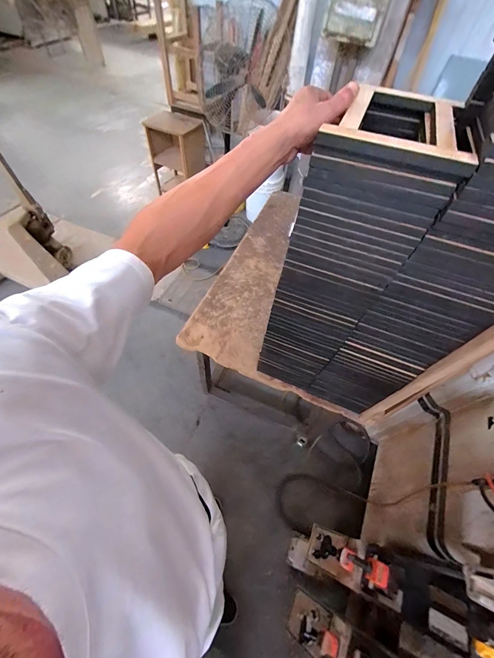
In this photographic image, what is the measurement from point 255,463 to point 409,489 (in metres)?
0.723

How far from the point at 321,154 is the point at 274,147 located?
0.064 metres

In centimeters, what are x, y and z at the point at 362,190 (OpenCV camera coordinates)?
(15.9, -19.1, 37.7)

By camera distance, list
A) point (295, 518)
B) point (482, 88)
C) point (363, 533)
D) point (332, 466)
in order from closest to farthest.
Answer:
point (482, 88) → point (363, 533) → point (295, 518) → point (332, 466)

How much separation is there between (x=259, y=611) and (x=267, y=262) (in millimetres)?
1524

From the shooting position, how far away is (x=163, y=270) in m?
0.387

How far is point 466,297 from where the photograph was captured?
44.5 centimetres

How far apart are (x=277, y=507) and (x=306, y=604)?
417 millimetres

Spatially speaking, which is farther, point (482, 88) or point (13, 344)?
point (482, 88)

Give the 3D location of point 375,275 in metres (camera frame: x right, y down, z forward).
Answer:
(0.216, -0.091, 0.462)

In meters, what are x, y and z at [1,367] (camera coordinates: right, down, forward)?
(-0.169, 0.026, 0.189)

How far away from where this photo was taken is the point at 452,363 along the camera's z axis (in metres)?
0.536

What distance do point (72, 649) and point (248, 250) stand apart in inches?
52.05

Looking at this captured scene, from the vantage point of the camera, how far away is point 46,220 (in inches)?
83.82

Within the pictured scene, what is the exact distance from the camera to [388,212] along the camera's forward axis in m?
0.387

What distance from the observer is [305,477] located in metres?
1.409

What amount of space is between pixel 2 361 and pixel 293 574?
59.23 inches

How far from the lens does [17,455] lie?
0.179 metres

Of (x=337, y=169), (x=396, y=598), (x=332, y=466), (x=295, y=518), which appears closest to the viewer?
(x=337, y=169)

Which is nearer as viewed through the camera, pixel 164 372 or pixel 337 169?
pixel 337 169

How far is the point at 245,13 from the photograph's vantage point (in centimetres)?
138.6

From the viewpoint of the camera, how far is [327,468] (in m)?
1.553

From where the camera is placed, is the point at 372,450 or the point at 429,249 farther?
the point at 372,450
